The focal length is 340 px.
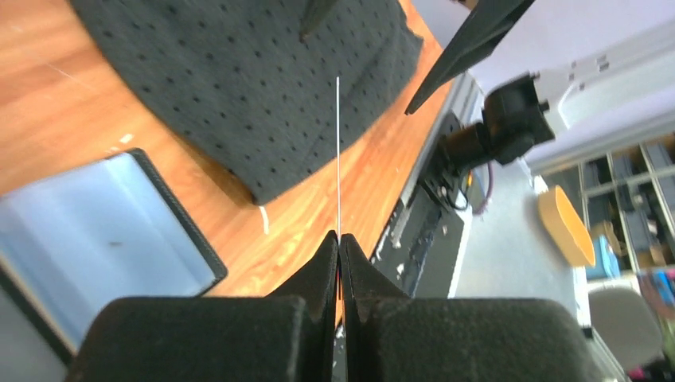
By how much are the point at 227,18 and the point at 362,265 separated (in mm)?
245

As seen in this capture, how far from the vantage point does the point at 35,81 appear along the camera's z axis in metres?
0.200

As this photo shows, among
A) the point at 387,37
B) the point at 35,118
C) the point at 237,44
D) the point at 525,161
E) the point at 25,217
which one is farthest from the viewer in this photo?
the point at 525,161

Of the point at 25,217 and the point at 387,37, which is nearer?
the point at 25,217

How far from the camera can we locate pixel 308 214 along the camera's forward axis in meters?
0.308

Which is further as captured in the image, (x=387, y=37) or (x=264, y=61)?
(x=387, y=37)

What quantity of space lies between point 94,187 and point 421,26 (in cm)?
60.7

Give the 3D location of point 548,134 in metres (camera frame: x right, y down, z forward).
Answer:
(0.244, -0.072, 0.406)

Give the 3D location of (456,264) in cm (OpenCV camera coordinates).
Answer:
(14.6, 9.1, 44.3)

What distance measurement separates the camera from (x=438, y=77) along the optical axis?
0.607 ft

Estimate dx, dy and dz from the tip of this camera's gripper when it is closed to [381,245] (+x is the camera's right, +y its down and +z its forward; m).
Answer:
(0.041, 0.035, 0.213)

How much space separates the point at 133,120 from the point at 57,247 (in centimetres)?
9.8

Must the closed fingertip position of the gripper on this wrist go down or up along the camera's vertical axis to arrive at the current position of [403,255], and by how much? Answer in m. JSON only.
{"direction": "down", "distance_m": 0.048}

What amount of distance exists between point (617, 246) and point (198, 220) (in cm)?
488.7

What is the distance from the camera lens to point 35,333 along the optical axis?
15.9 cm

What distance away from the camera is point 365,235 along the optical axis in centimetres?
34.9

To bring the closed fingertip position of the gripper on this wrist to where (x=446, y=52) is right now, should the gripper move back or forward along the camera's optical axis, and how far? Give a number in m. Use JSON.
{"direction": "forward", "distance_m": 0.030}

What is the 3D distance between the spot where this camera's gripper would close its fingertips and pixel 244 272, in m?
0.129

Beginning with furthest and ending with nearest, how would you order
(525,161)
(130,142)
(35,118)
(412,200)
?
(525,161) → (412,200) → (130,142) → (35,118)

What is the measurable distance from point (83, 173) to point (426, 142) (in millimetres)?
411

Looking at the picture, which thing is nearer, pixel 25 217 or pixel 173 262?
pixel 25 217

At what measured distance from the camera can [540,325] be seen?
0.107 feet

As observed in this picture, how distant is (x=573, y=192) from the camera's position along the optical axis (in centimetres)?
444.8

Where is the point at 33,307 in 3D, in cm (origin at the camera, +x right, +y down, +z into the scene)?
(-14.7, 5.4, 16.1)

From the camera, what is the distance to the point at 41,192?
0.566 feet

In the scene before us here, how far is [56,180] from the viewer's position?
178 mm

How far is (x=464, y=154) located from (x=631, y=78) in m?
0.193
